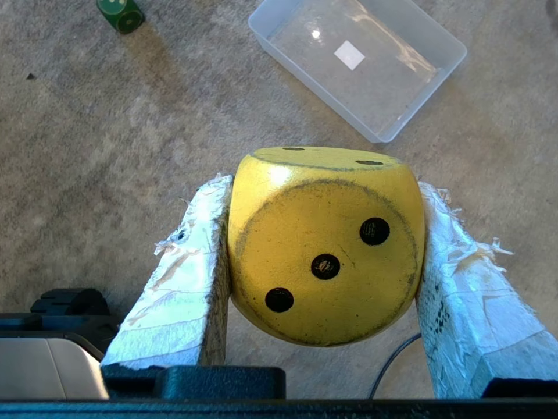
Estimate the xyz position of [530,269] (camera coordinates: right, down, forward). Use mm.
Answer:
(399, 95, 577)

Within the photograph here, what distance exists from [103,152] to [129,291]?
0.228 m

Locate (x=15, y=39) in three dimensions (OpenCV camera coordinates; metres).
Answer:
(-0.433, -0.278, 0.617)

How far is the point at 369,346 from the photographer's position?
58.4 centimetres

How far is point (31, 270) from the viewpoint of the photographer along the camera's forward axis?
1.998 feet

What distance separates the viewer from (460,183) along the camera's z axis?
58.2 centimetres

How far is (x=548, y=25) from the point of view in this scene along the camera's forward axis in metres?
0.580

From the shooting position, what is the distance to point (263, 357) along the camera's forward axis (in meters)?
0.591

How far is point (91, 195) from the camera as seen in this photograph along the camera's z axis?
1.990 ft

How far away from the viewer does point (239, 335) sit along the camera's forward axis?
1.944ft

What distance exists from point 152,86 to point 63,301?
348 millimetres

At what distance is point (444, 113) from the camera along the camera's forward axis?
1.916 feet

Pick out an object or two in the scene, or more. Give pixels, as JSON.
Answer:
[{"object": "yellow die", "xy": [325, 245]}]

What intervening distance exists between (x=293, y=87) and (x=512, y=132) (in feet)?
1.167

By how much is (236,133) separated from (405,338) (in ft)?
1.379
